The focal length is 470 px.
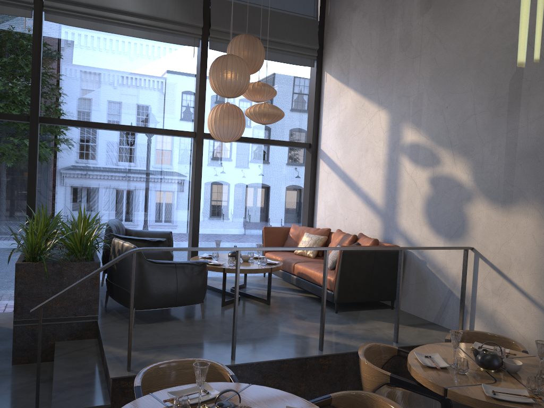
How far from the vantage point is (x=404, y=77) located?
5489 millimetres

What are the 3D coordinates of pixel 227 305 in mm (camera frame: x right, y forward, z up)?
(-486, 5164, -1115)

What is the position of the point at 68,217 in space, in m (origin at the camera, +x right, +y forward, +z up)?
(-2.64, 6.11, -0.17)

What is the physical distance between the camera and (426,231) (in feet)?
16.6

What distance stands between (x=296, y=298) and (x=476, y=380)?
298 centimetres

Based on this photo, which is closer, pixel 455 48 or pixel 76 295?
pixel 76 295

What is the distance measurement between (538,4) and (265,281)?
4.54 m

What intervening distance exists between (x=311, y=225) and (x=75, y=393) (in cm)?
463

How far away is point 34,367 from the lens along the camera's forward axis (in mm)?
4100

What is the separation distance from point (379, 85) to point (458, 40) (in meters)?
1.30

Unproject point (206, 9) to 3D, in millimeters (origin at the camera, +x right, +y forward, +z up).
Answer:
(-904, 6492, 2683)

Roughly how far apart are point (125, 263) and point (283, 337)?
158 centimetres

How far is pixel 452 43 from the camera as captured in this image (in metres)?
4.81

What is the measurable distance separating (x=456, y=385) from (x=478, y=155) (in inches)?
95.7

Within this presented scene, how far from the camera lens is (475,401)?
103 inches

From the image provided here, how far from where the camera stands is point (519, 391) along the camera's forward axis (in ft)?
8.84

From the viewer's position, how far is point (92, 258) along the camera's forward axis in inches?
185

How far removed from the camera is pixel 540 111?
3891 millimetres

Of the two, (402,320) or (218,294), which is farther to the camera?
(218,294)

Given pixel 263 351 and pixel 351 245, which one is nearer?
pixel 263 351

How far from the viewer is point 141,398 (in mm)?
2393

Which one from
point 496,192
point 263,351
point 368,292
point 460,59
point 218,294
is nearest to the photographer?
point 263,351

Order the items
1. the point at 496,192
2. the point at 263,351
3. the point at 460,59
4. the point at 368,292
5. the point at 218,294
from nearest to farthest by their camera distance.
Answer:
the point at 263,351 → the point at 496,192 → the point at 460,59 → the point at 368,292 → the point at 218,294
